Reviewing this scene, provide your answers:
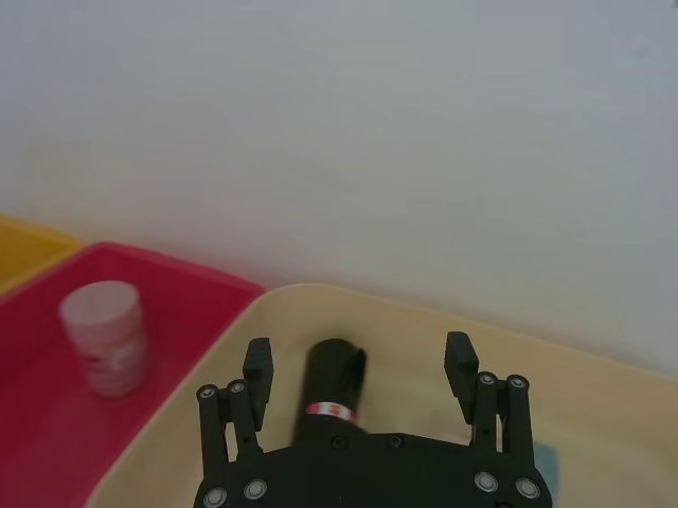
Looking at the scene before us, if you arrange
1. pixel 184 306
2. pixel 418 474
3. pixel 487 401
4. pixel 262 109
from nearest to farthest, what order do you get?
pixel 418 474 < pixel 487 401 < pixel 262 109 < pixel 184 306

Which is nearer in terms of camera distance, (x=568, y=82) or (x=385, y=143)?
(x=568, y=82)

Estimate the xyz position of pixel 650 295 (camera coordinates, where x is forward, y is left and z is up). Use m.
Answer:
(0.316, -0.238, -0.033)

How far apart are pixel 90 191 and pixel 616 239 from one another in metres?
0.488

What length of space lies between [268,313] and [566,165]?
25.0 cm

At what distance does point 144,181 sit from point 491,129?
32.1cm

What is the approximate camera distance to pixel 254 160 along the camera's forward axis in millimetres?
363

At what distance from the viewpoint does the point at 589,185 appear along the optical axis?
29.3 cm

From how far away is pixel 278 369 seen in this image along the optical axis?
368 millimetres

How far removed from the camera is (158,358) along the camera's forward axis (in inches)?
14.33

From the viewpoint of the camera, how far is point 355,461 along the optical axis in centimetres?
10.5

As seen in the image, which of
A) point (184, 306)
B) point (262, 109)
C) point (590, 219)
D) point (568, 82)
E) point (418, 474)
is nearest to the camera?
point (418, 474)

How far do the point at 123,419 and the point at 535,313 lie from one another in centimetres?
33.9

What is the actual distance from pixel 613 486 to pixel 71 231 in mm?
573

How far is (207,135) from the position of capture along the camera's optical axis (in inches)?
14.40

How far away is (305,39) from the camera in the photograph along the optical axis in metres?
0.304

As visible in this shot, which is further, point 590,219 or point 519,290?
point 519,290

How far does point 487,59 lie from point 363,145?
0.105 meters

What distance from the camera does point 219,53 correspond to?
12.93 inches

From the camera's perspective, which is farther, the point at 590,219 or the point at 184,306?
the point at 184,306

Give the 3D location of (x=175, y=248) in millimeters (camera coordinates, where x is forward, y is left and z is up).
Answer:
(437, 172, 5)

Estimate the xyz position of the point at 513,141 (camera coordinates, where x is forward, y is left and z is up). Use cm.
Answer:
(29.5, -12.3, 7.9)

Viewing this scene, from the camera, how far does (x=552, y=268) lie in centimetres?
32.9
